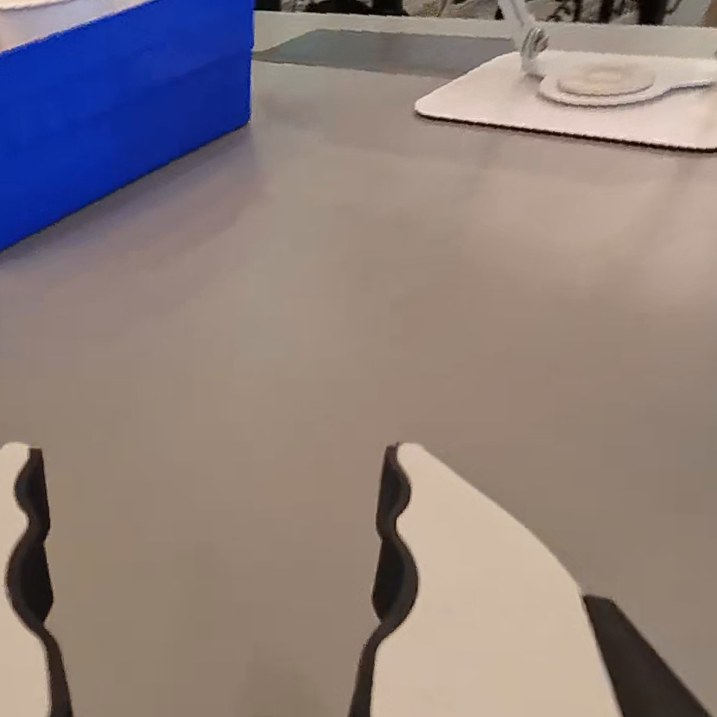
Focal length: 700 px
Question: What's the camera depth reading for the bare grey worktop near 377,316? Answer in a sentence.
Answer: It's roughly 35.0 centimeters from the lens.

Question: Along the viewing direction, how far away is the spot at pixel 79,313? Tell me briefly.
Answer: Somewhere near 36.2 centimeters.

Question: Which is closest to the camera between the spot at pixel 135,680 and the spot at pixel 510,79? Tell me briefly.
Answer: the spot at pixel 135,680

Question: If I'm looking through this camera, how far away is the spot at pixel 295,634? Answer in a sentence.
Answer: The camera is 19.7 centimeters from the spot at pixel 295,634.

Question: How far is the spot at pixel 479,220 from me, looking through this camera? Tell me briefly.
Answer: Roughly 43.5 centimeters.

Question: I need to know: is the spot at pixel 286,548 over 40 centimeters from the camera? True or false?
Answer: False.

